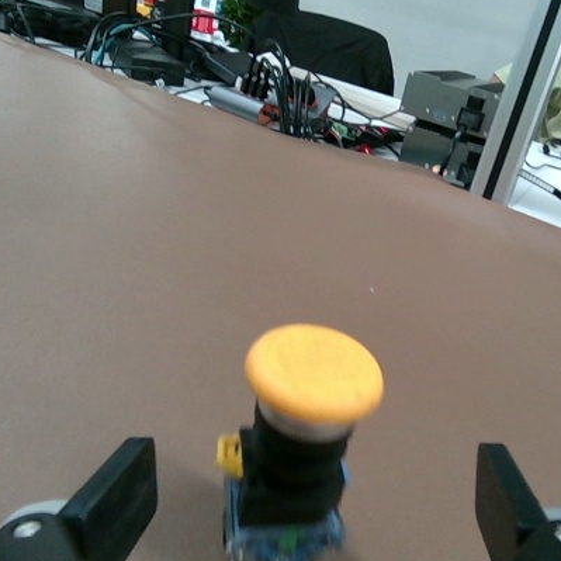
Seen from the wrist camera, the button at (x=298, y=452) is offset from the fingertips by 4 mm to the left.
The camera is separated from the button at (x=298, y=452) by 143 mm.
